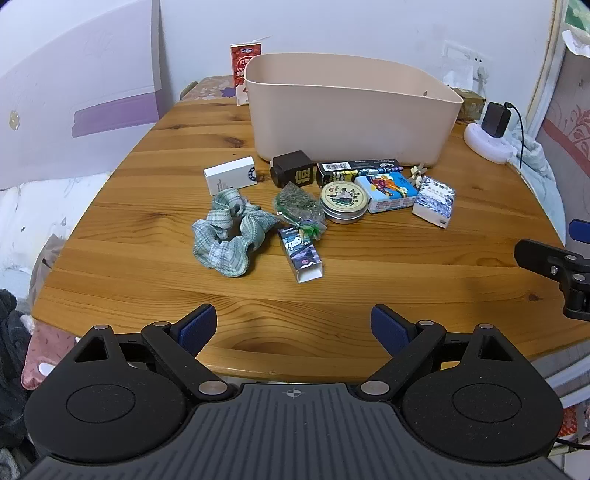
i need the depth for the blue-and-white patterned pack at (434, 201)
Give it in millimetres.
I'd estimate 289 millimetres.
please estimate depth for the blue tissue pack at (389, 192)
Give it in millimetres.
About 295 millimetres.
How far is the small black box at (293, 174) beyond the crinkled green packet at (299, 207) as seen from the camera (millimetres)?
The small black box at (293, 174) sits 49 millimetres further back.
How far does the camera sit from the wooden tabletop at (369, 266) (millimetres)?
I'd estimate 258 millimetres.
How far does the little purple cartoon box at (301, 255) sit from the small black box at (293, 174) (millimetres)?
Just about 117 millimetres.
Answer this for the image: pixel (306, 57) closer to the camera than the little purple cartoon box at (301, 255)?
No
what is distance of the round tin at (344, 201) to the camera
Give it in millimetres.
It's 285 millimetres away.
Are the camera and the beige bin at (347, 111) separated by more than 600 millimetres?
No
